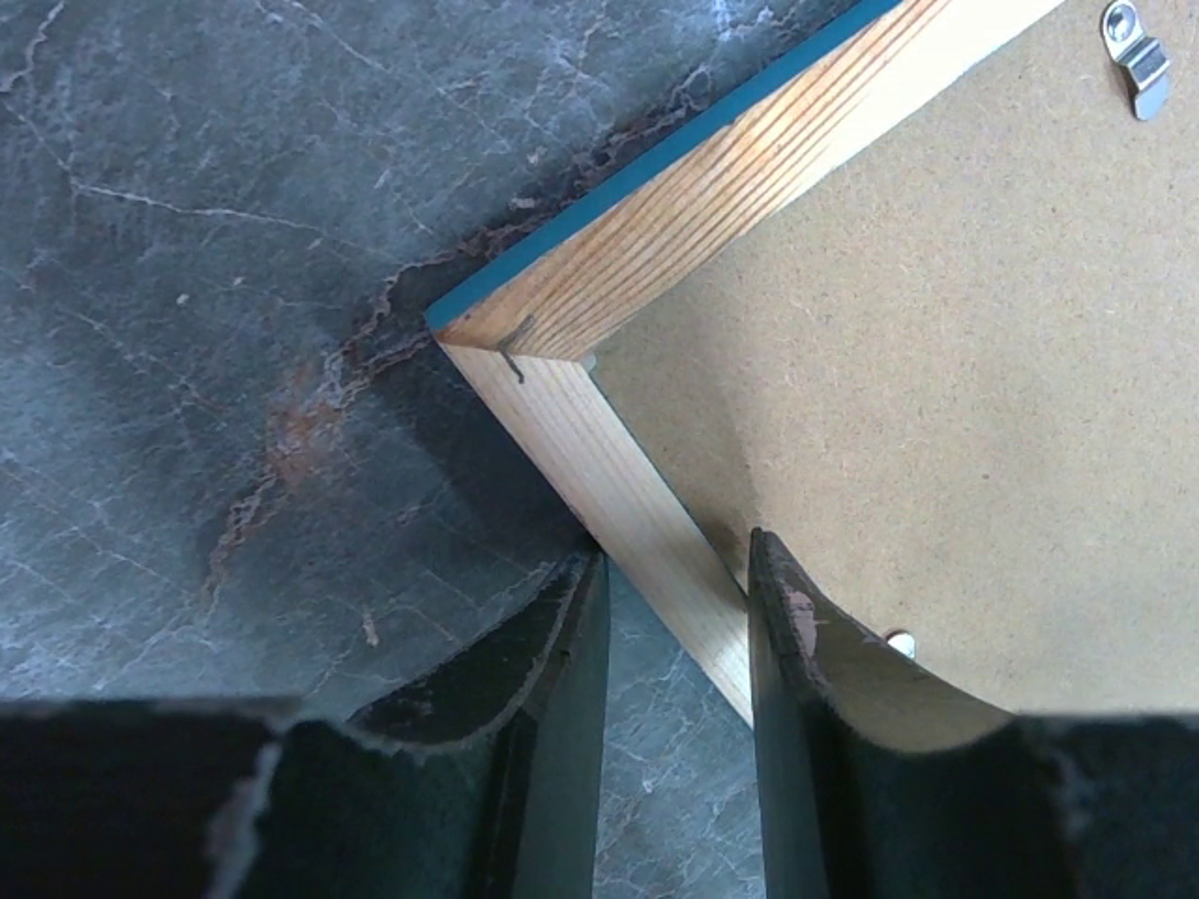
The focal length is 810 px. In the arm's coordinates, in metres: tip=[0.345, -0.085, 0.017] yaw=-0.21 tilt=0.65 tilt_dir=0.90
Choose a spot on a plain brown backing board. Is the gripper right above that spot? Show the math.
Plain brown backing board: pixel (1065, 373)
Going straight down, the gripper lands at: (678, 552)
Offset right in the image ≈ 0.085 m
Offset up in the image ≈ 0.028 m
Image right, in the arm's axes = (cos(yaw), sin(yaw)) = (cos(-0.21), sin(-0.21)) = (0.978, -0.208)
Image up, in the arm's axes = (-sin(yaw), cos(yaw)) = (0.208, 0.978)
Move = offset right · image right + offset up · image up = 0.085 · (0.978, -0.208) + 0.028 · (0.208, 0.978) = (0.089, 0.010) m
Target = tip + move = (0.345, -0.085) + (0.089, 0.010) = (0.434, -0.075) m
Length of the move = √(0.089² + 0.010²) = 0.090 m
Lined up (within 0.02 m)? 0.090 ≥ 0.02, so no
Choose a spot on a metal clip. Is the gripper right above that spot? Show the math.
Metal clip: pixel (1136, 51)
Going straight down, the gripper lands at: (678, 552)
Offset right in the image ≈ 0.088 m
Offset up in the image ≈ 0.088 m
Image right, in the arm's axes = (cos(yaw), sin(yaw)) = (cos(-0.21), sin(-0.21)) = (0.978, -0.208)
Image up, in the arm's axes = (-sin(yaw), cos(yaw)) = (0.208, 0.978)
Move = offset right · image right + offset up · image up = 0.088 · (0.978, -0.208) + 0.088 · (0.208, 0.978) = (0.104, 0.068) m
Target = tip + move = (0.345, -0.085) + (0.104, 0.068) = (0.449, -0.017) m
Length of the move = √(0.104² + 0.068²) = 0.124 m
Lined up (within 0.02 m)? 0.124 ≥ 0.02, so no
